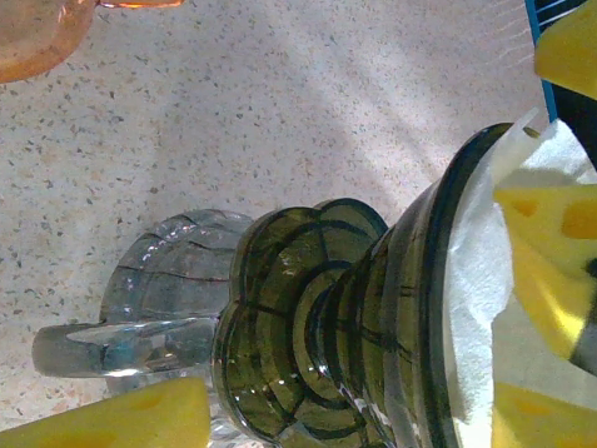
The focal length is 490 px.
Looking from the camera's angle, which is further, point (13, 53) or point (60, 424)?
point (13, 53)

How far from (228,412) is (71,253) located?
11.3cm

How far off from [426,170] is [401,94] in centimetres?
6.5

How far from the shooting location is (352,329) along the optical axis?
0.118 metres

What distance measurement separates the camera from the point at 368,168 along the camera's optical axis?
13.78 inches

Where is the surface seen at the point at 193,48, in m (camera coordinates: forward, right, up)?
(0.268, -0.057, 0.095)

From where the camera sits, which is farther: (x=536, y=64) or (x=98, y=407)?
(x=536, y=64)

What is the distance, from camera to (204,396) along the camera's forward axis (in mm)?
91

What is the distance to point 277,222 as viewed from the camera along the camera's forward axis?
159mm

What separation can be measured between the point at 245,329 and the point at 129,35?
17.3cm

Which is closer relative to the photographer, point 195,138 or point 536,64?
point 536,64

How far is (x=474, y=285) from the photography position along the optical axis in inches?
3.36

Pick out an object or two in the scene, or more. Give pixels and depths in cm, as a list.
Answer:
- handle [129,351]: 14.9 cm

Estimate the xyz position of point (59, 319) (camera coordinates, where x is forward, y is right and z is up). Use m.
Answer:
(0.205, -0.098, -0.039)

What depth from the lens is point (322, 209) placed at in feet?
0.564

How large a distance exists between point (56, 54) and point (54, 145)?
4.0cm

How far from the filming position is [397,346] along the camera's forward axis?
0.094 meters

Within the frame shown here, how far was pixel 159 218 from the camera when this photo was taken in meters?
0.240
